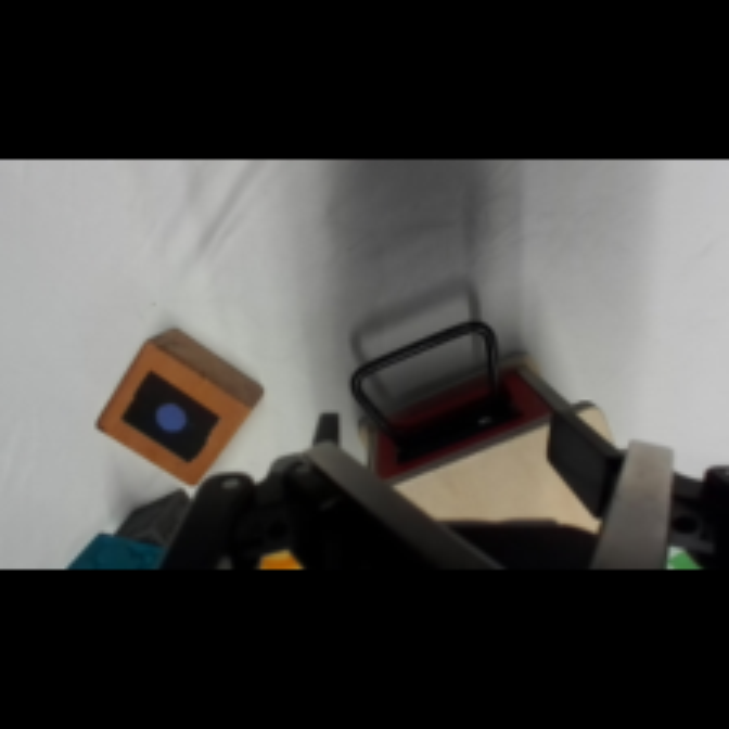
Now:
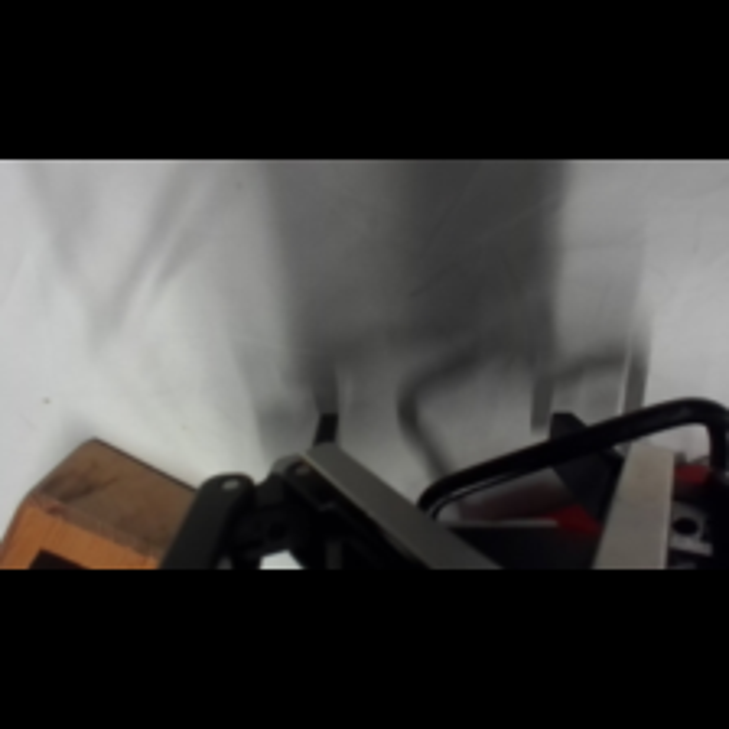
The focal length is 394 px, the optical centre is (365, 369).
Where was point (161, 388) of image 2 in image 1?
[214, 298]
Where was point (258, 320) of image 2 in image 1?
[268, 261]
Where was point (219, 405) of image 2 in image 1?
[244, 309]
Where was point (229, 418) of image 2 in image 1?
[249, 317]
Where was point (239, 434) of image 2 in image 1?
[253, 327]
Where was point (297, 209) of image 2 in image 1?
[289, 206]
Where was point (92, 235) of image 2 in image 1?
[191, 216]
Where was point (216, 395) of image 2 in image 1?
[243, 303]
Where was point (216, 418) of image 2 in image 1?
[242, 316]
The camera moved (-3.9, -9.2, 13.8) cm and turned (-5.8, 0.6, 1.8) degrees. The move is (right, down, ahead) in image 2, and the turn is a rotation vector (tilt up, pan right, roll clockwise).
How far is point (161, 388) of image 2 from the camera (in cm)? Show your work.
Same point in image 1: (214, 298)
Lens distortion: small
Corrected for the turn = (214, 298) rotated by (5.8, -0.6, -1.8) degrees = (203, 261)
Shift in y = 261 - 388 = -127 px
Pixels from centre = 261 - 369 = -108 px
Depth = (focal length × move down - pixels from centre × move ahead) / shift = (394 × (-9.2) - (-108) × 13.8) / (-127) = (-3624.8 - (-1490.4)) / (-127) = -2134.4 / (-127) = 16.8 cm
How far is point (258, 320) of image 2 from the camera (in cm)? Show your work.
Same point in image 1: (268, 261)
Lens distortion: small
Corrected for the turn = (268, 261) rotated by (5.8, -0.6, -1.8) degrees = (256, 220)
Shift in y = 220 - 320 = -100 px
Pixels from centre = 220 - 369 = -149 px
Depth = (focal length × move down - pixels from centre × move ahead) / shift = (394 × (-9.2) - (-149) × 13.8) / (-100) = (-3624.8 - (-2056.2)) / (-100) = -1568.6 / (-100) = 15.7 cm
